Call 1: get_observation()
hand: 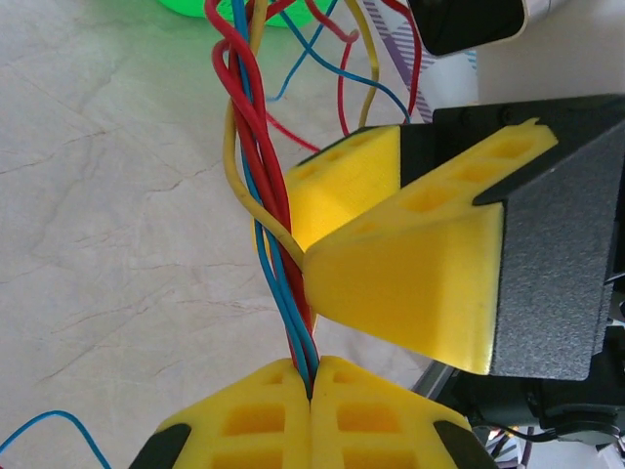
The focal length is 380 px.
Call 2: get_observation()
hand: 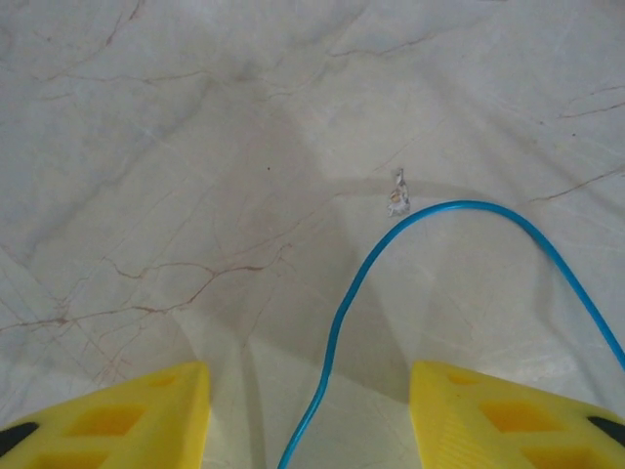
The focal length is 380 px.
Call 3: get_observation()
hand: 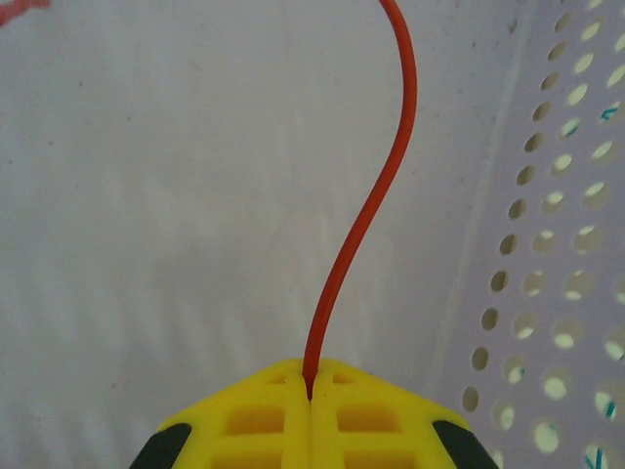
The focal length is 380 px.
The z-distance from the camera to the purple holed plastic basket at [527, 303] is 5.1 in.
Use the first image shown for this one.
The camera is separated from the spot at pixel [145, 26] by 11.4 in.
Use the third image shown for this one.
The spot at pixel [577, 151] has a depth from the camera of 5.3 in.
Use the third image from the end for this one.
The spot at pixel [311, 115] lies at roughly 15.5 in from the camera.
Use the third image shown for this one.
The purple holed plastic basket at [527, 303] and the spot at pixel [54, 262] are 6.3 in apart.
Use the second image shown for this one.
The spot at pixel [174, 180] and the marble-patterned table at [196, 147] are 0.4 in apart.
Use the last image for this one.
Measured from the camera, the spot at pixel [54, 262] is 4.9 in away.
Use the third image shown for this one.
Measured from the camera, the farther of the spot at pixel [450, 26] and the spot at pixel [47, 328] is the spot at pixel [450, 26].
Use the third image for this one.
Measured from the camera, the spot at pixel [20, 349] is 4.7 in away.
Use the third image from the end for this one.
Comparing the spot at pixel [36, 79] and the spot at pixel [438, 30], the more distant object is the spot at pixel [36, 79].
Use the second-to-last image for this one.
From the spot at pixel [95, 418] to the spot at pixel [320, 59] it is 3.6 in.
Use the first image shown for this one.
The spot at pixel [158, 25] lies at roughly 11.8 in from the camera.
